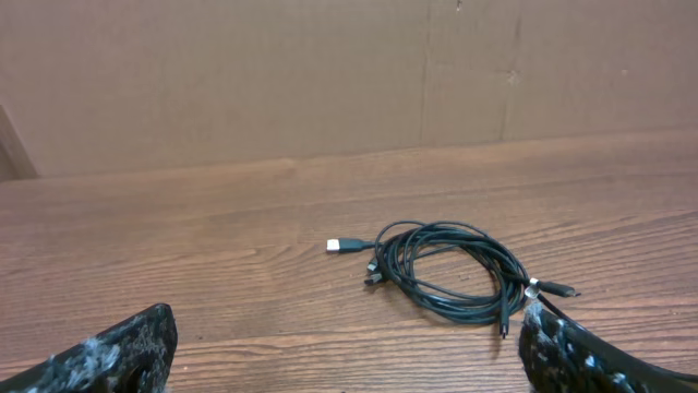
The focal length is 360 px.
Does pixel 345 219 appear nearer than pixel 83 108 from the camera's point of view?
Yes

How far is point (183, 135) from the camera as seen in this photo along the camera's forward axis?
577 millimetres

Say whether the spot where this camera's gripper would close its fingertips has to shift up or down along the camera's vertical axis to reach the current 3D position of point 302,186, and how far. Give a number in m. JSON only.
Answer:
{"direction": "up", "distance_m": 0.051}

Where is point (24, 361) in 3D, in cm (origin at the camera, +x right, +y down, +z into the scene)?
(-26.5, 13.3, 28.6)

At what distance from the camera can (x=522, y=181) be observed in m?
0.498

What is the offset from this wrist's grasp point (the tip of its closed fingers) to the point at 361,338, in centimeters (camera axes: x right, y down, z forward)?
(1.0, 8.2, 19.3)

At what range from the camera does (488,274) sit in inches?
13.57

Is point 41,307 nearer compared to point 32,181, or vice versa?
point 41,307

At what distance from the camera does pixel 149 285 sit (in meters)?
0.356

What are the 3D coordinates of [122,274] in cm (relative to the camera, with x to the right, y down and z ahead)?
(-24.0, 8.1, 37.1)

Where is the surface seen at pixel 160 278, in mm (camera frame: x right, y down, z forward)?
(-195, 84, 363)

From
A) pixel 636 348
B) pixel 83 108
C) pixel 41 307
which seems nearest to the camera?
pixel 636 348

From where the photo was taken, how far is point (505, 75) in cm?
57.6

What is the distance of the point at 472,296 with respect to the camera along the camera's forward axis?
314 mm

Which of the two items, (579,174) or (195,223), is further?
(579,174)

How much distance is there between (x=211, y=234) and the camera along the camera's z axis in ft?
1.404

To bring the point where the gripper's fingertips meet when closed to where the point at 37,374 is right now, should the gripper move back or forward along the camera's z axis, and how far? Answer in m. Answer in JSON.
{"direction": "back", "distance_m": 0.036}

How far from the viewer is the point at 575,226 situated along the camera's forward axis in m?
0.401

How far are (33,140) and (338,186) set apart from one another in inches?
19.57

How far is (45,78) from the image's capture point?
0.518 m

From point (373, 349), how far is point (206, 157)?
45.2cm

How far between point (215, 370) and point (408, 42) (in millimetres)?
497

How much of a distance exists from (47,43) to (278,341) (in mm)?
541

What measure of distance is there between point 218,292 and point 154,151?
354mm

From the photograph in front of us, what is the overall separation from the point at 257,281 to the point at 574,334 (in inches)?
12.45

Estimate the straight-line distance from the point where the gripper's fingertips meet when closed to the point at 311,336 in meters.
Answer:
0.215

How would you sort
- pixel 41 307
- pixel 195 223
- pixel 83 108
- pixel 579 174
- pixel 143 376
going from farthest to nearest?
pixel 83 108, pixel 579 174, pixel 195 223, pixel 41 307, pixel 143 376
